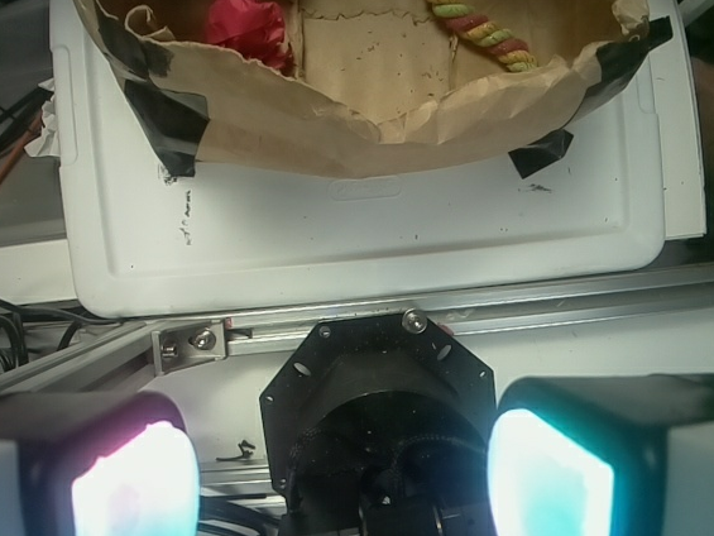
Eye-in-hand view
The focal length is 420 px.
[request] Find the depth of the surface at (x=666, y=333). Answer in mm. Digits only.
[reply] 291
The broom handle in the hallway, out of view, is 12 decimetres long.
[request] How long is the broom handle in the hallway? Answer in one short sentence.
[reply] The broom handle is 12 decimetres long.
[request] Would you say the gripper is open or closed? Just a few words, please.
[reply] It's open.
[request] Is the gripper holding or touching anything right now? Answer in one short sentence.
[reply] No, nothing can be seen between its two glowing fingers.
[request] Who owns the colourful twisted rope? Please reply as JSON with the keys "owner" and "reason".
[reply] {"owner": null, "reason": "The photo can't show who owns the rope."}
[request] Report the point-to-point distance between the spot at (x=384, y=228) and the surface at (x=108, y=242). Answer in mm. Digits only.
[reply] 184
